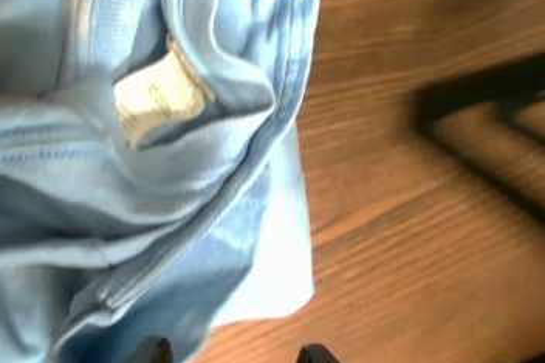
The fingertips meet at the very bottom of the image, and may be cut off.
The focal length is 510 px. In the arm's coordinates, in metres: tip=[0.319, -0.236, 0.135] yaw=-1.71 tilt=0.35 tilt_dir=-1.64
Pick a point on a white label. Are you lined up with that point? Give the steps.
White label: at (161, 95)
Where the gripper would land: (141, 173)
Error right in the image ≈ 0.012 m
Error up in the image ≈ 0.023 m
Image right, in the arm's axes = (cos(yaw), sin(yaw)) = (cos(-1.71), sin(-1.71)) = (-0.139, -0.990)
Image up, in the arm's axes = (-sin(yaw), cos(yaw)) = (0.990, -0.139)
Move = error right × image right + error up × image up = 0.012 × (-0.139, -0.990) + 0.023 × (0.990, -0.139) = (0.021, -0.015) m
Goal = tip + move = (0.319, -0.236) + (0.021, -0.015) = (0.340, -0.251) m
Distance to move = √(0.021² + (-0.015)²) = 0.026 m
Lined up (within 0.02 m)? 0.026 ≥ 0.02, so no
